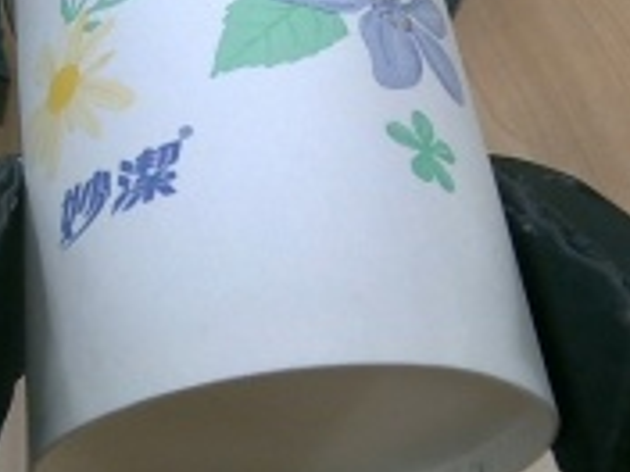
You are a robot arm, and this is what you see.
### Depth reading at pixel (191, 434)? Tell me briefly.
Pixel (191, 434) sits 7.1 cm from the camera.

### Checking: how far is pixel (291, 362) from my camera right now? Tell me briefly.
From the lens, pixel (291, 362) is about 6.3 cm away.

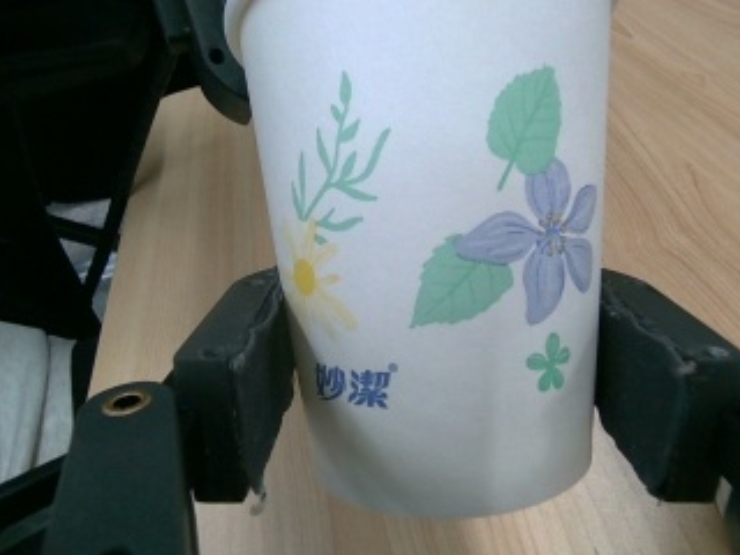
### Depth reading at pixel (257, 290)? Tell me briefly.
Pixel (257, 290) sits 8.7 cm from the camera.

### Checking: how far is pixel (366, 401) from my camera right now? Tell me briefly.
From the lens, pixel (366, 401) is about 7.2 cm away.

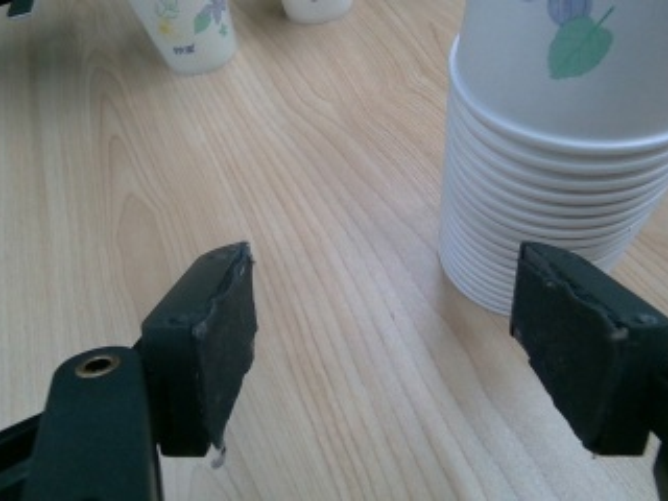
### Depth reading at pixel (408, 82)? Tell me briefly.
Pixel (408, 82) sits 28.0 cm from the camera.

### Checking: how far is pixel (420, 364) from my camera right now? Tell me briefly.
From the lens, pixel (420, 364) is about 18.1 cm away.

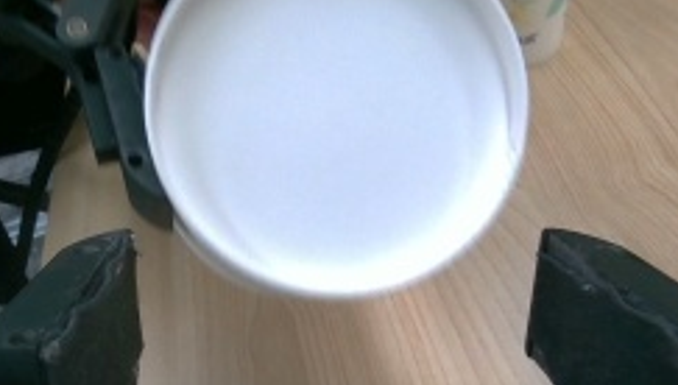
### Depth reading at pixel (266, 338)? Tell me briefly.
Pixel (266, 338) sits 26.6 cm from the camera.

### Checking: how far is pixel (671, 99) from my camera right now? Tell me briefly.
From the lens, pixel (671, 99) is about 31.3 cm away.

